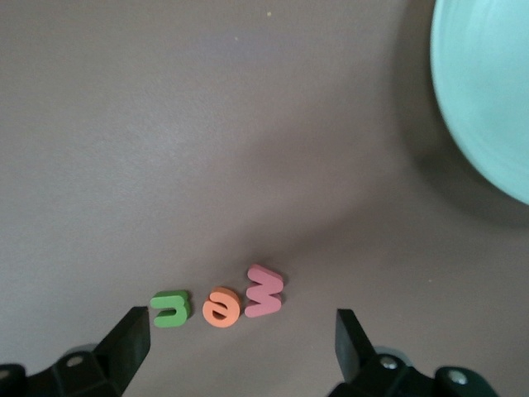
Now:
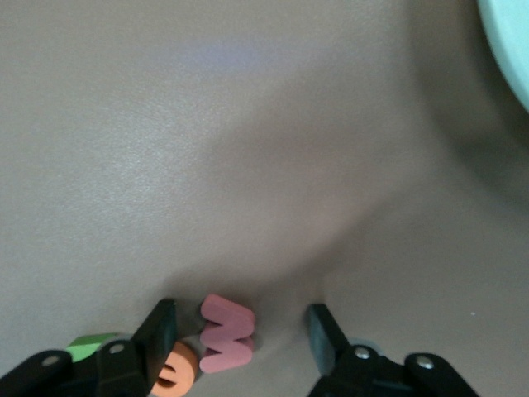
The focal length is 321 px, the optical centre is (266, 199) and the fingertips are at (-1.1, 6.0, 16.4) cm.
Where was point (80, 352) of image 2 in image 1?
[162, 302]
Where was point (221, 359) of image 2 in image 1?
[260, 308]
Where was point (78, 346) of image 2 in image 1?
[161, 298]
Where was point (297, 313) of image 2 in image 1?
[313, 277]
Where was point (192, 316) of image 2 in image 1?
[240, 277]
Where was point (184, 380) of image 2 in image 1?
[233, 315]
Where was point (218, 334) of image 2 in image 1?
[258, 291]
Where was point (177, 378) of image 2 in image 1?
[227, 313]
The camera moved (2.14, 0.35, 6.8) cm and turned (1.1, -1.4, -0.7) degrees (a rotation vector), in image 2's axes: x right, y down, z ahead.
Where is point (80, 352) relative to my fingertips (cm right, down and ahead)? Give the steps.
Match in image 1: (162, 302)
Lens distortion: small
Without the rotation = (162, 302) rotated by (-1.1, 1.4, 0.7) degrees = (169, 307)
Parallax in x = 169 - 80 = 89 px
Pixels from centre = 169 - 266 = -97 px
Depth = (focal length * move right - pixels from centre * move ahead) / parallax = (321 * 2.14 - (-97) * 6.8) / 89 = (686.94 - (-659.6)) / 89 = 1346.54 / 89 = 15.1 cm
Right of the camera = (x - centre x) * depth / focal length = (80 - 266) * 15.1 / 321 = -8.7 cm
Down from the camera = (y - centre y) * depth / focal length = (352 - 199) * 15.1 / 321 = 7.2 cm
Offset = (right, down, depth) - fingertips = (-8.7, 7.2, 15.1) - (-1.1, 6.0, 16.4) = (-7.6, 1.2, -1.3) cm
Between the fingers? no
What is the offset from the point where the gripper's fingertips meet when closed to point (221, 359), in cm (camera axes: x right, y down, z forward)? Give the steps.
Match in image 1: (260, 308)
Lens distortion: small
Without the rotation = (260, 308) rotated by (-1.1, 1.4, 0.7) degrees = (266, 315)
Parallax in x = 266 - 221 = 45 px
Pixels from centre = 266 - 266 = 0 px
Depth = (focal length * move right - pixels from centre * move ahead) / parallax = (321 * 2.14 - 0 * 6.8) / 45 = (686.94 - 0) / 45 = 686.94 / 45 = 15.3 cm
Right of the camera = (x - centre x) * depth / focal length = (221 - 266) * 15.3 / 321 = -2.1 cm
Down from the camera = (y - centre y) * depth / focal length = (359 - 199) * 15.3 / 321 = 7.6 cm
Offset = (right, down, depth) - fingertips = (-2.1, 7.6, 15.3) - (-1.1, 6.0, 16.4) = (-1.0, 1.6, -1.1) cm
Between the fingers? maybe
